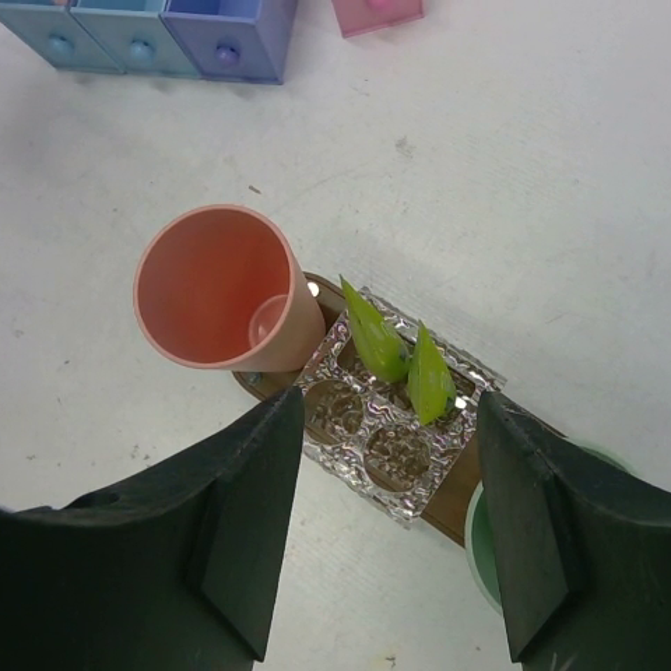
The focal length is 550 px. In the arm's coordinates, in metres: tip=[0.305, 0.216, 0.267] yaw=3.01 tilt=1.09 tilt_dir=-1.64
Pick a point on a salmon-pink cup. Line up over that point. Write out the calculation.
Salmon-pink cup: pixel (225, 301)
Going straight down, the gripper lands at: (422, 429)
Error right in the picture: about -0.134 m
Error up in the picture: about 0.086 m
Picture right, in the arm's axes = (cos(yaw), sin(yaw)) = (cos(3.01), sin(3.01)) = (-0.991, 0.131)
Picture up, in the arm's axes = (-sin(yaw), cos(yaw)) = (-0.131, -0.991)
Move = error right * picture right + error up * picture up = -0.134 * (-0.991, 0.131) + 0.086 * (-0.131, -0.991) = (0.122, -0.103) m
New position = tip + move = (0.305, 0.216) + (0.122, -0.103) = (0.427, 0.113) m
Distance to move = sqrt(0.122^2 + (-0.103)^2) = 0.160 m
Lined up before moving (within 0.02 m)? 0.160 >= 0.02, so no
